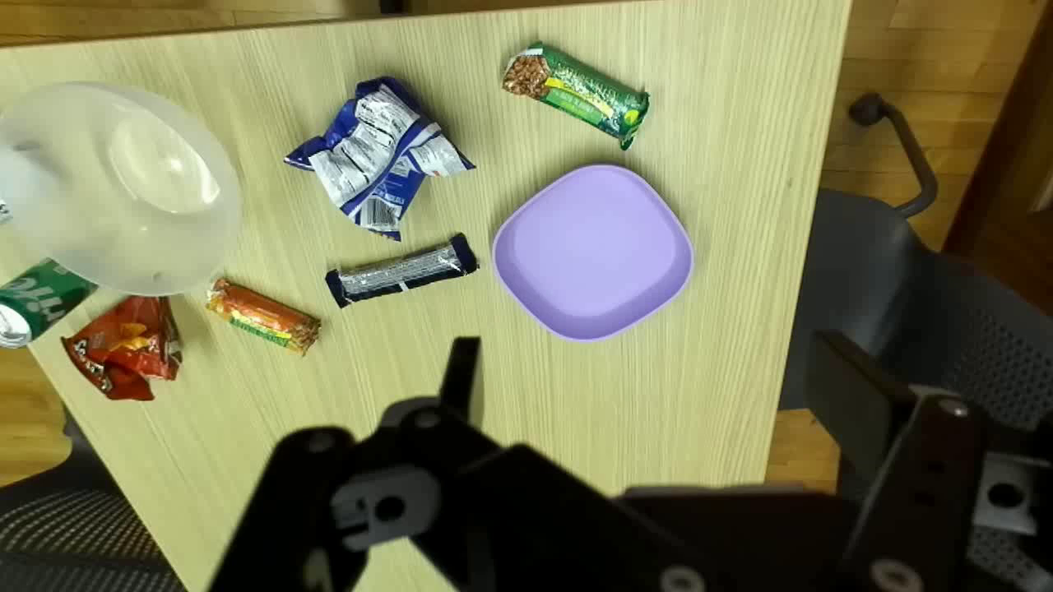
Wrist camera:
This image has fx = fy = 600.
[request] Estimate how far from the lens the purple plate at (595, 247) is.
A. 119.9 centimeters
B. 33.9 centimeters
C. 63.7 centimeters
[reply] C.
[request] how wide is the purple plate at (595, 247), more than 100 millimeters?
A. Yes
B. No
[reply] A.
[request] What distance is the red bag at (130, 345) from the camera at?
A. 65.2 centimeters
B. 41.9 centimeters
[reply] A.
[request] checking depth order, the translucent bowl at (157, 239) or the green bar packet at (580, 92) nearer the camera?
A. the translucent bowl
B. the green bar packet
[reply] B.
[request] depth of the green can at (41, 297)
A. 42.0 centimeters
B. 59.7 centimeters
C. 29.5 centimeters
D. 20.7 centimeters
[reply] B.
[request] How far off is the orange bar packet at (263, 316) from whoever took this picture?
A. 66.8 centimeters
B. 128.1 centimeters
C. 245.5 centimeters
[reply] A.
